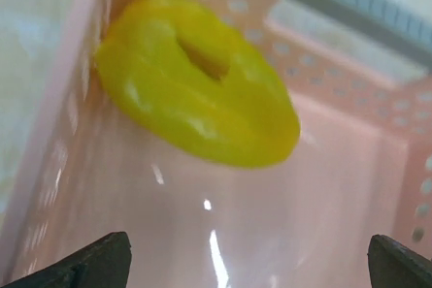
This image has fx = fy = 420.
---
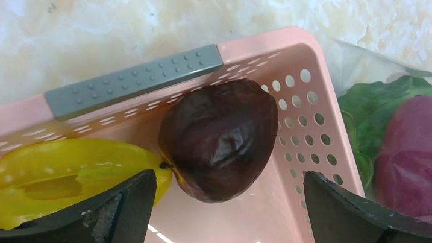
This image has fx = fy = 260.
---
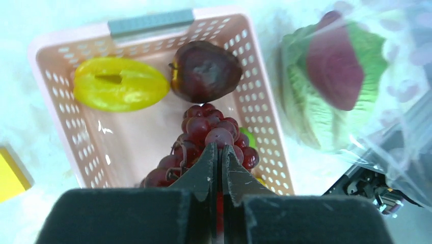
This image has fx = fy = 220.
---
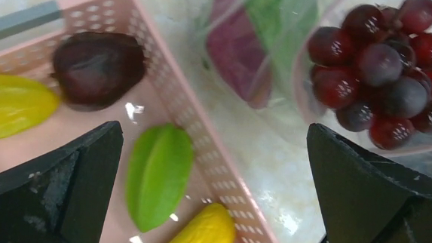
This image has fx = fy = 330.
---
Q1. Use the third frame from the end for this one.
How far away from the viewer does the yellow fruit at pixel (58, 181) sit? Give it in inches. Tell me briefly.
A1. Somewhere near 5.1 inches.

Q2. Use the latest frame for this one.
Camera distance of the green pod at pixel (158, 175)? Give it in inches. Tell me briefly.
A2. I'd estimate 11.2 inches.

